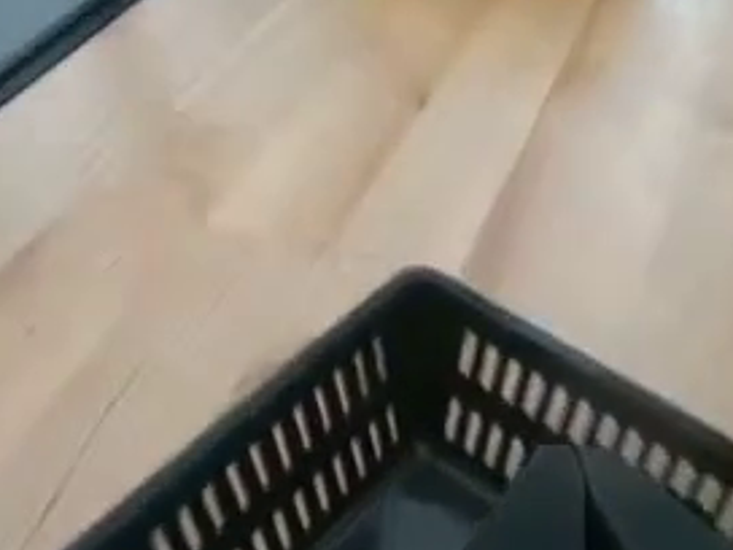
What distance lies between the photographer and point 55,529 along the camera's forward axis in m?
0.235

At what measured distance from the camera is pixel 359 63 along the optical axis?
39.9 centimetres

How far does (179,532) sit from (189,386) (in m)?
0.088

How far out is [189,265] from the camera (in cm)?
30.6

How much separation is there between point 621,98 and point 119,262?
22.1 centimetres

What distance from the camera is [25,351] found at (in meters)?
0.280

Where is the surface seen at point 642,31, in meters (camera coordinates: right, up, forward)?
(0.138, 0.122, 0.428)

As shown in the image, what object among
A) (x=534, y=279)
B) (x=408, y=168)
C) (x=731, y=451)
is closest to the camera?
(x=731, y=451)

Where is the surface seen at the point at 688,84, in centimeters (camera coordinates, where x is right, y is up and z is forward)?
(14.9, 8.8, 39.2)

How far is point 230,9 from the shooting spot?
43.2cm

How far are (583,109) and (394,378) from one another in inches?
7.88

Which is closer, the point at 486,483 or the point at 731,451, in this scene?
the point at 731,451

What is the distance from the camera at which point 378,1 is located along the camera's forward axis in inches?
17.33

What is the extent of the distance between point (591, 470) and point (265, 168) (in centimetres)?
26.5

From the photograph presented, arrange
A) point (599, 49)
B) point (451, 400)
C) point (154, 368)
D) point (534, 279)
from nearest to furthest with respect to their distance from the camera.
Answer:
point (451, 400) → point (154, 368) → point (534, 279) → point (599, 49)

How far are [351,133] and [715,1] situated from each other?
0.230 meters

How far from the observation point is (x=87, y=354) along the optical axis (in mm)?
278

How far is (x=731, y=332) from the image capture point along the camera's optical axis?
281mm

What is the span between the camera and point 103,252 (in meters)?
0.311

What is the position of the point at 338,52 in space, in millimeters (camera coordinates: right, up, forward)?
(-11, 99, 406)

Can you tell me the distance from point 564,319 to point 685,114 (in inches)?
5.70

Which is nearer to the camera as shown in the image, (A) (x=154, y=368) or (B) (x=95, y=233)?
(A) (x=154, y=368)
